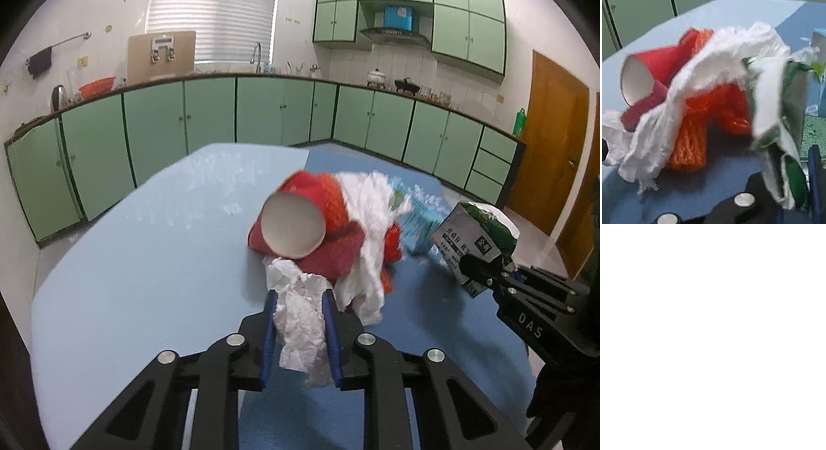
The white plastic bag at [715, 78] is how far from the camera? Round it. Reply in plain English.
Estimated at 17 centimetres.
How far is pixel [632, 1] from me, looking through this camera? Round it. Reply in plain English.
Maybe 143 centimetres.
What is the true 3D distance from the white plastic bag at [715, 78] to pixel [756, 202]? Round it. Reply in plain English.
Approximately 11 centimetres.
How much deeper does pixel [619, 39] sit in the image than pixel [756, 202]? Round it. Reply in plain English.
Roughly 145 centimetres.
